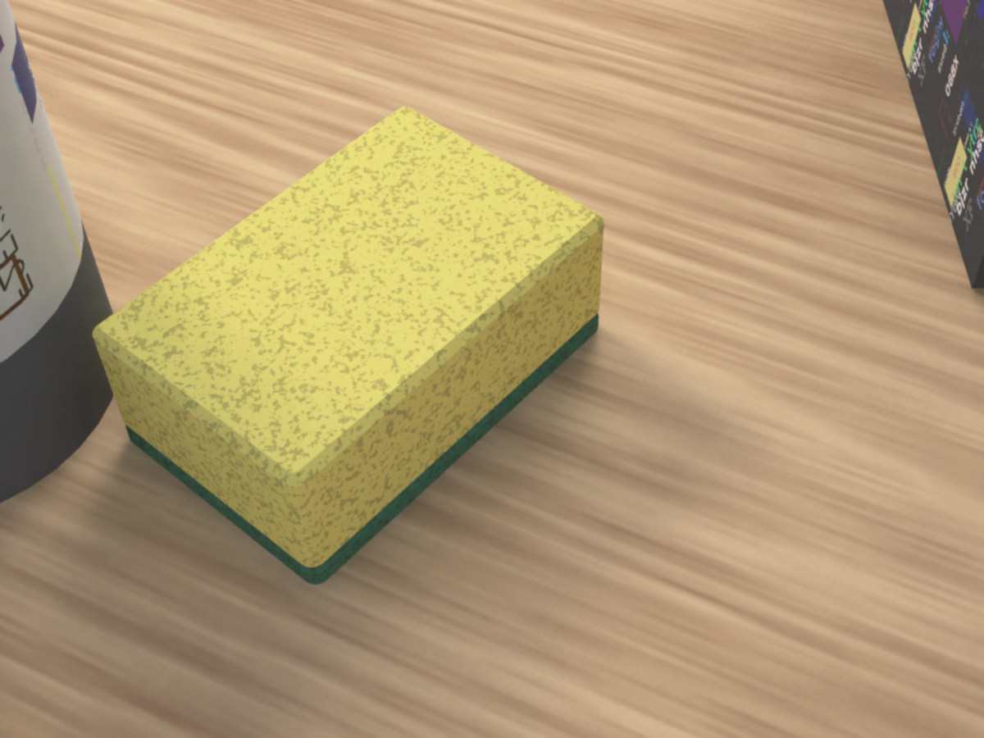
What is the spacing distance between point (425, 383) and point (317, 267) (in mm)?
40

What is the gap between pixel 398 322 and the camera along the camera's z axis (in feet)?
0.987

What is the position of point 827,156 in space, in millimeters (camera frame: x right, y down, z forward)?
(94, -60, 392)

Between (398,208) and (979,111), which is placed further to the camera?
(979,111)

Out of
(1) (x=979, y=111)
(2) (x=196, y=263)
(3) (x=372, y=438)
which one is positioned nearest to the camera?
(3) (x=372, y=438)

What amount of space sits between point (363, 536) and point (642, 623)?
6.4 cm

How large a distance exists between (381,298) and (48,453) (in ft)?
0.286

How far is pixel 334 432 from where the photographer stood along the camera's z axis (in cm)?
28.2

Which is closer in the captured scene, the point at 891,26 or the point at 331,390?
the point at 331,390

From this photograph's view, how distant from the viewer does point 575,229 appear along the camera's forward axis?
31.8 cm

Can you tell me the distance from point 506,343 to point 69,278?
0.321ft

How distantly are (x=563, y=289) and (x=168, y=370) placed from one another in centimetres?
9.2

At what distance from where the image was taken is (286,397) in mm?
288

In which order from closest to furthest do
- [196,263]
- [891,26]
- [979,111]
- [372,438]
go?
[372,438], [196,263], [979,111], [891,26]

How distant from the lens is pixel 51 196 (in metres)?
0.296

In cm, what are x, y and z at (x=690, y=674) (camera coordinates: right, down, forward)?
(4.1, 6.3, 28.9)

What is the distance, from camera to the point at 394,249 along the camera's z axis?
0.315 metres

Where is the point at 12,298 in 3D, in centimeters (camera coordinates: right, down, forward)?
(-10.0, -1.5, 28.9)

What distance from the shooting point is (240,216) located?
1.250 feet

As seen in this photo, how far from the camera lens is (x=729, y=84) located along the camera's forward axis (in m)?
0.413

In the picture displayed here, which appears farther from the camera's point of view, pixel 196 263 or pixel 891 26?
pixel 891 26

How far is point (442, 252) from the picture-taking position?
0.314 metres

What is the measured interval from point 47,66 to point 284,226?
0.150 metres
